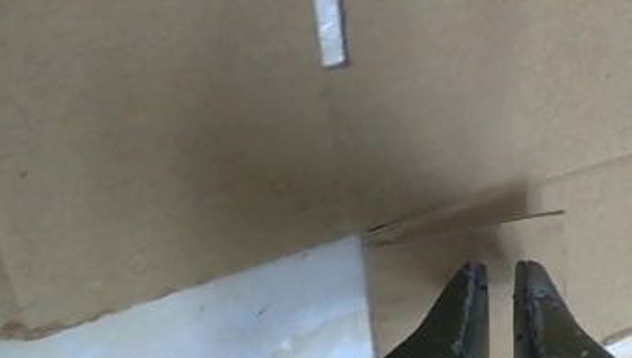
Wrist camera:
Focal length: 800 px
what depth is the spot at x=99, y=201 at The spot at x=99, y=201 sits about 0.128 m away.
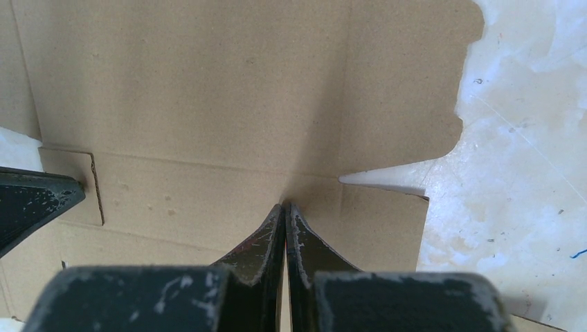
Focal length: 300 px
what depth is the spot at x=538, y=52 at The spot at x=538, y=52 sits about 0.110 m away.
